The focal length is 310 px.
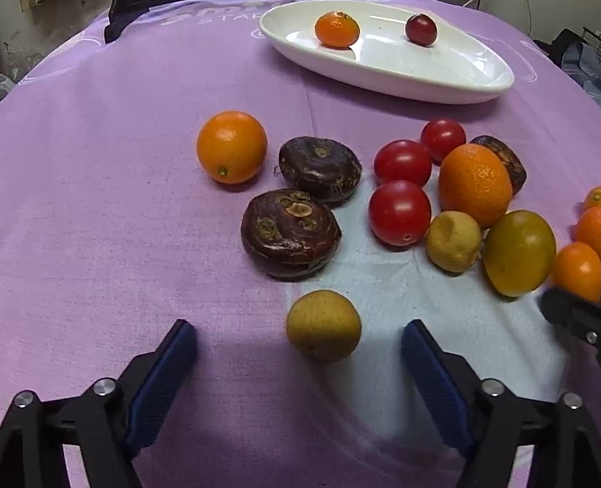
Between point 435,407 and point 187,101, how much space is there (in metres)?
0.237

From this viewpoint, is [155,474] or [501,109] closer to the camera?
[155,474]

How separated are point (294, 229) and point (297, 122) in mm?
101

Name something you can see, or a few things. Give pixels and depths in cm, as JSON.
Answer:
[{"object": "white oval plate", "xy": [384, 78], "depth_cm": 17.9}, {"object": "small yellow-brown fruit", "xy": [323, 326], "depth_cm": 10.2}, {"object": "dark red fruit", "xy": [421, 29], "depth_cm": 27.0}]

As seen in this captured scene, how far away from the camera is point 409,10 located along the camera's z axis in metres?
0.364

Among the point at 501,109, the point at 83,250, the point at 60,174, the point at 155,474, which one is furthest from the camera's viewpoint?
the point at 501,109

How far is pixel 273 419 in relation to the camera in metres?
0.101

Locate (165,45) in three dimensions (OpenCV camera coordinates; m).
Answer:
(-0.151, -0.224, 0.274)

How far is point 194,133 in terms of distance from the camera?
18.3cm

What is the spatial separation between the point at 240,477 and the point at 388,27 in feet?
1.442

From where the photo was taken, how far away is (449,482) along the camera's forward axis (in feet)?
0.275

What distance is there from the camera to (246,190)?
0.159 metres

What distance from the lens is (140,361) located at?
0.082 m

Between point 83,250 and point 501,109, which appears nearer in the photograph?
point 83,250

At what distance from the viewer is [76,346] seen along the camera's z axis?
10.8cm

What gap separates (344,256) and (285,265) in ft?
0.108

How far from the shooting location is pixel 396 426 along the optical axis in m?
0.099

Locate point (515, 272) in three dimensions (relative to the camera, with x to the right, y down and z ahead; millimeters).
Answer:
(93, 12, 110)
